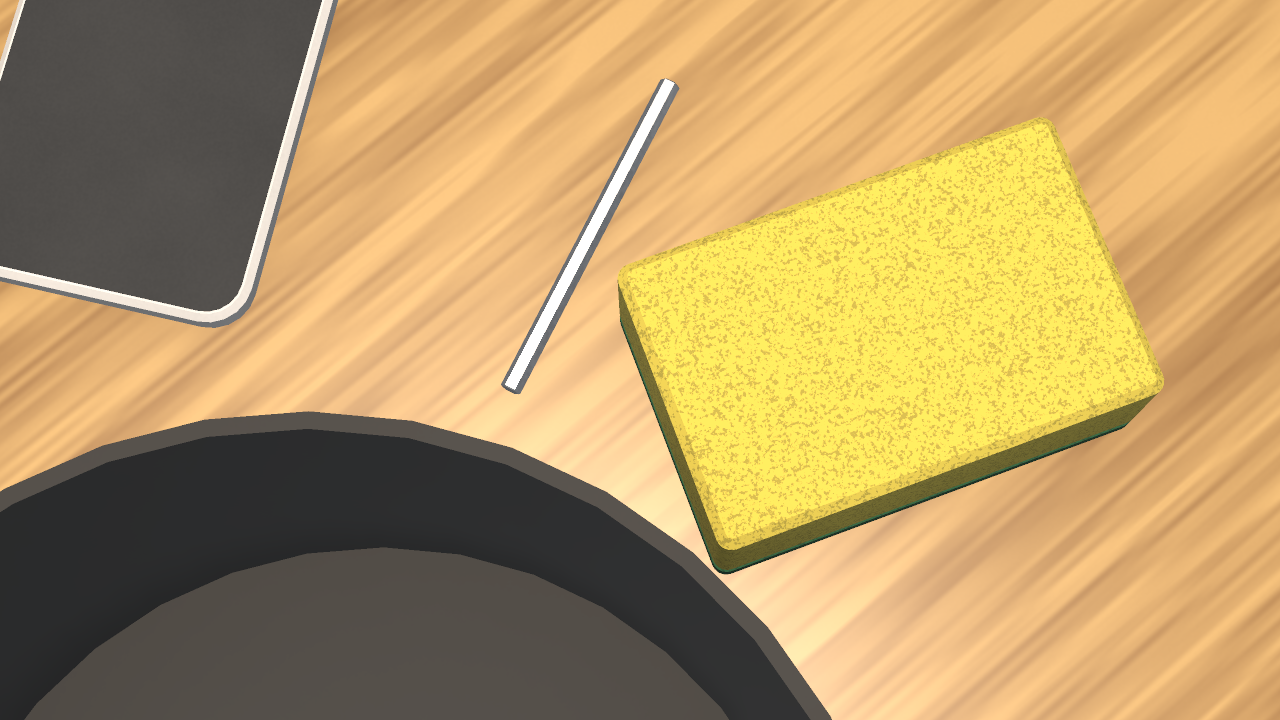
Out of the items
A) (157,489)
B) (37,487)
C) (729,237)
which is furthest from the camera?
(729,237)

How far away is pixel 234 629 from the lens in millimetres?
488

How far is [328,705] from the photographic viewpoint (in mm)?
484

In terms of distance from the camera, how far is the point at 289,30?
1.688 feet

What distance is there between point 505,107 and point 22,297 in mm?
115

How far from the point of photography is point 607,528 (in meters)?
0.394

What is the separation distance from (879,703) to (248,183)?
178mm

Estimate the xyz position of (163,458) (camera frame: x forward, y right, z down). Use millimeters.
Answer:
(390, -81, 17)

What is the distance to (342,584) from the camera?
0.490 meters

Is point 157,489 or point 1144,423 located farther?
point 1144,423

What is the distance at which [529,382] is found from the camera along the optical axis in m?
0.504

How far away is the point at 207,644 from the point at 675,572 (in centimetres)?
14.1

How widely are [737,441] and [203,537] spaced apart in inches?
4.23

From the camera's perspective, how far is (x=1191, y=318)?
1.662 ft

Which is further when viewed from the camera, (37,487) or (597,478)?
(597,478)

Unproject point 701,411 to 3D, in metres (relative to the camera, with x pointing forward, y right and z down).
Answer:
(0.464, 0.012, 0.010)

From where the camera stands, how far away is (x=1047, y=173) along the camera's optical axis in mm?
475
